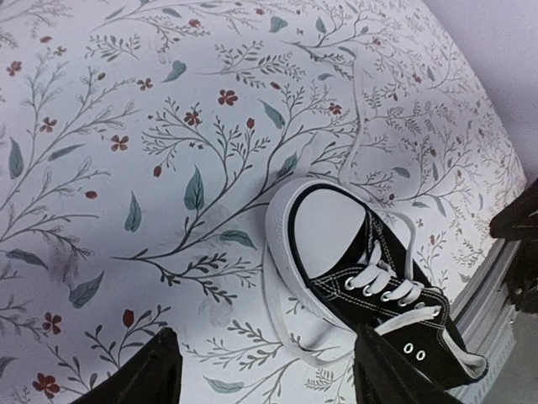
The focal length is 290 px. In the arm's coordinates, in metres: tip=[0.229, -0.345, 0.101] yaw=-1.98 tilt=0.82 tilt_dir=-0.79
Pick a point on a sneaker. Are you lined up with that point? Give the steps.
Sneaker: pixel (339, 258)
Where the gripper would land if lowered straight down: (214, 315)
Offset right in the image ≈ 0.068 m
Offset up in the image ≈ 0.036 m
Image right, in the arm's axes = (cos(yaw), sin(yaw)) = (cos(-1.98), sin(-1.98)) = (-0.398, -0.917)
Image up, in the arm's axes = (-sin(yaw), cos(yaw)) = (0.917, -0.398)
Move = offset right × image right + offset up × image up = 0.068 × (-0.398, -0.917) + 0.036 × (0.917, -0.398) = (0.006, -0.077) m
Goal = tip + move = (0.229, -0.345) + (0.006, -0.077) = (0.235, -0.422) m
Distance to move = √(0.006² + (-0.077)²) = 0.077 m
Lined up (within 0.02 m)? 0.077 ≥ 0.02, so no
